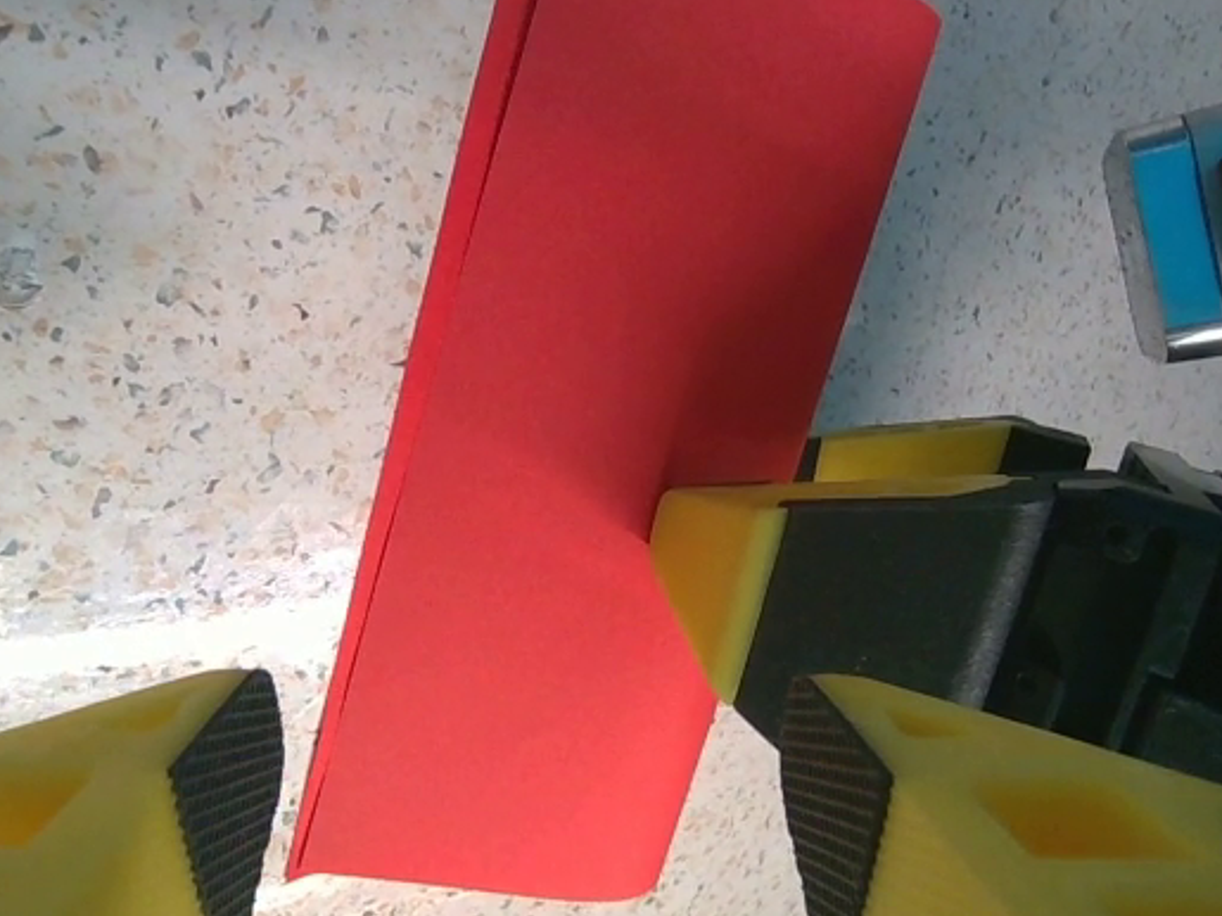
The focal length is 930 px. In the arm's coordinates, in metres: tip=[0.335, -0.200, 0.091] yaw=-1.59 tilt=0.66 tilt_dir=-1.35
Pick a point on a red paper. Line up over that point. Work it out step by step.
Red paper: at (629, 321)
Where the gripper would land: (246, 460)
Error right in the image ≈ 0.073 m
Error up in the image ≈ 0.015 m
Image right, in the arm's axes = (cos(yaw), sin(yaw)) = (cos(-1.59), sin(-1.59)) = (-0.019, -1.000)
Image up, in the arm's axes = (-sin(yaw), cos(yaw)) = (1.000, -0.019)
Move = error right × image right + error up × image up = 0.073 × (-0.019, -1.000) + 0.015 × (1.000, -0.019) = (0.014, -0.073) m
Goal = tip + move = (0.335, -0.200) + (0.014, -0.073) = (0.349, -0.273) m
Length of the move = √(0.014² + (-0.073)²) = 0.074 m
Already lined up (within 0.02 m)? 0.074 ≥ 0.02, so no
